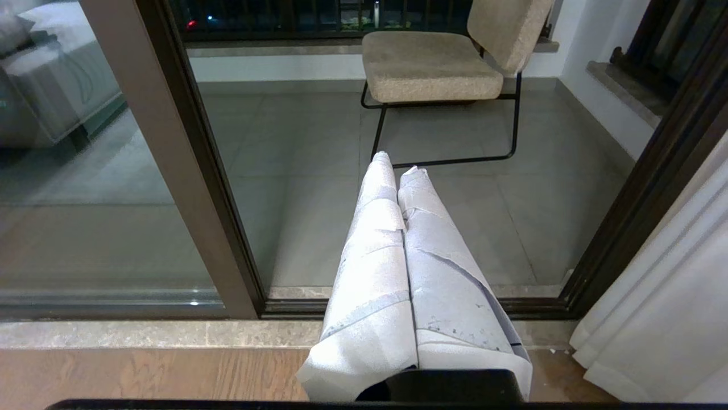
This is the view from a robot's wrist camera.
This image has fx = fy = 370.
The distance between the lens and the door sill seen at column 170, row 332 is 1.04 m.
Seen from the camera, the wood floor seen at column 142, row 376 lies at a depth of 0.96 m.
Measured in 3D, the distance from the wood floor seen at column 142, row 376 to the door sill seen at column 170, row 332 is 0.12 m.
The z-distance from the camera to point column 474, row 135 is 1.81 m.
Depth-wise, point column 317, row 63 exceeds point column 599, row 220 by 0.77 m.
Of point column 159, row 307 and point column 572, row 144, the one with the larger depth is point column 572, row 144.
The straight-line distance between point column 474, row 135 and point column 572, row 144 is 0.46 m.
